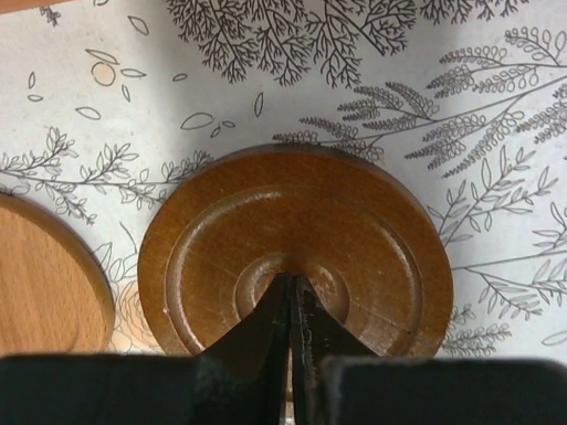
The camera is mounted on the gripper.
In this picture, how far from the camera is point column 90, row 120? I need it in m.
It's 0.143 metres away.
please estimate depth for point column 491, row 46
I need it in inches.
Maybe 4.8 inches.
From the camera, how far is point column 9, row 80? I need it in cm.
The camera is 14.1 centimetres from point column 9, row 80.
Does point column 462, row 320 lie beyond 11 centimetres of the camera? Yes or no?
Yes
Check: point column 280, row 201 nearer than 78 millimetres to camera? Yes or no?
No
